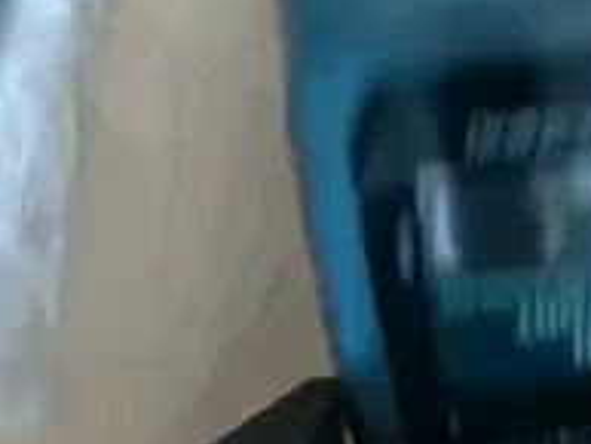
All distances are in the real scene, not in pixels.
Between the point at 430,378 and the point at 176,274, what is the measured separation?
1.88 inches

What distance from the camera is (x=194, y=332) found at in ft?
0.407

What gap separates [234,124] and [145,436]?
4.0 cm

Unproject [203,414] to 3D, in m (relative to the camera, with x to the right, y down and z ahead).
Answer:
(-0.011, 0.023, 0.122)

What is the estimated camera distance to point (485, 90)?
3.23 inches

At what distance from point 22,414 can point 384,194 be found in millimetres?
61

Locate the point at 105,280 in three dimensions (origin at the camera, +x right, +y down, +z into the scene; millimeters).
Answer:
(-23, 7, 127)

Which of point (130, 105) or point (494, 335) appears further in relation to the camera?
point (130, 105)

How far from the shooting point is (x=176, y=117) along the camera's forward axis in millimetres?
130

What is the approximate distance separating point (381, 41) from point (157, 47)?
54 millimetres

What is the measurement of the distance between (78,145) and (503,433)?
0.231 ft

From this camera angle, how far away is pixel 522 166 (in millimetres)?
82

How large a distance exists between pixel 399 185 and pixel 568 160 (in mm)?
14

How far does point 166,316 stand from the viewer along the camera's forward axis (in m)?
0.125

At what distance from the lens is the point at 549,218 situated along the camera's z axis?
0.082 meters

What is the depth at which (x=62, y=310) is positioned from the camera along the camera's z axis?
0.127 meters

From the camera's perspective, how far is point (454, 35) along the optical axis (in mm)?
83

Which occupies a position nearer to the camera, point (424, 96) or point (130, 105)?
point (424, 96)

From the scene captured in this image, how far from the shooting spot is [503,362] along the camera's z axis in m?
0.084

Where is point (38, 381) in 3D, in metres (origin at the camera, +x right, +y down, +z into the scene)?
(-0.030, 0.019, 0.125)
